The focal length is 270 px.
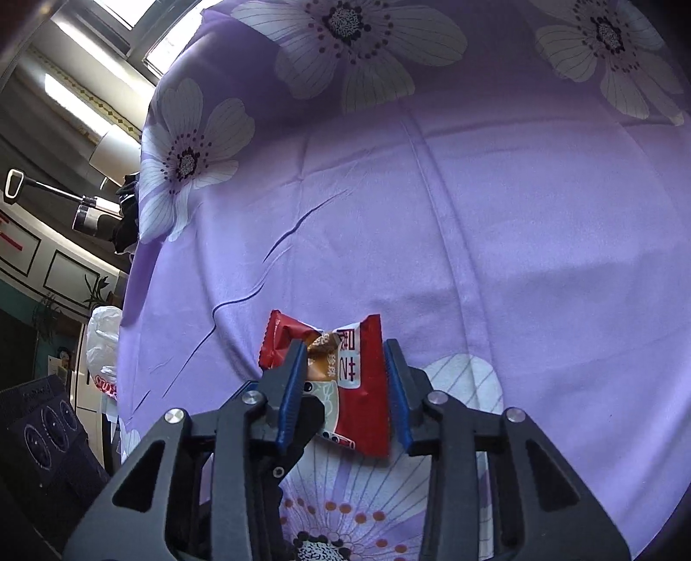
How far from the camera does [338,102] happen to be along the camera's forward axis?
23.3 centimetres

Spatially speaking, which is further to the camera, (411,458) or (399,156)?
(399,156)

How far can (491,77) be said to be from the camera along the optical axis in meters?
0.156

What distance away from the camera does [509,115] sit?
13.6 cm

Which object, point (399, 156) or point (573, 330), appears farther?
point (399, 156)

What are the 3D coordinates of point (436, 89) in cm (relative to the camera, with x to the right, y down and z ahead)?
(7.9, -16.9, 18.0)

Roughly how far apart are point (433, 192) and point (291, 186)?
11.7cm

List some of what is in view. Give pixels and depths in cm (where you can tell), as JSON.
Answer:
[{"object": "cloth", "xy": [475, 215], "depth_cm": 12.4}, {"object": "packet", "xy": [358, 380], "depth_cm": 10.5}, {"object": "white plastic bag", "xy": [101, 345]}]

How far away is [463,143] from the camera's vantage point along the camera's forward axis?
145 mm

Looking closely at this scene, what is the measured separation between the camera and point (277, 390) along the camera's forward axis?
0.083 m

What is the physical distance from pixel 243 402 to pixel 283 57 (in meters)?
0.296

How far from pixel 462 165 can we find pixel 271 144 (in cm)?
21.0

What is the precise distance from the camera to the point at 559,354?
0.268 feet

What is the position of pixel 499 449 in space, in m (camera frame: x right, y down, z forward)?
(0.047, 0.052, 0.059)

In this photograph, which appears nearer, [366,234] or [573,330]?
[573,330]

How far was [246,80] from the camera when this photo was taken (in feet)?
0.747

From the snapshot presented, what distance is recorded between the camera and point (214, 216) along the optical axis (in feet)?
0.729

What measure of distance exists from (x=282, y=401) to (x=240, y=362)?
0.303 feet
